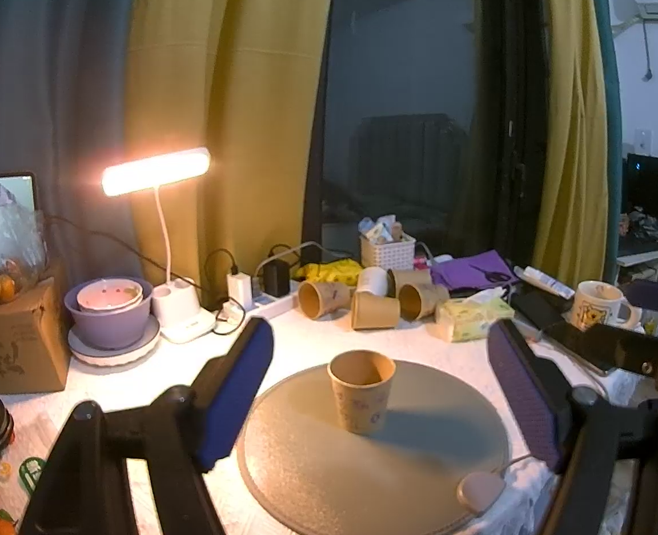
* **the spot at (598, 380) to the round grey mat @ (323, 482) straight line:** 426 mm.
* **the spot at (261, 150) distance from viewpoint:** 612 mm.
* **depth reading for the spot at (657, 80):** 1121 mm.
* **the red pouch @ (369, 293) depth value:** Red pouch not found.
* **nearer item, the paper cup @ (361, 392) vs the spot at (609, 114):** The paper cup @ (361, 392).
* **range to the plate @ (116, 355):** 456 mm.
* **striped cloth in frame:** NO.
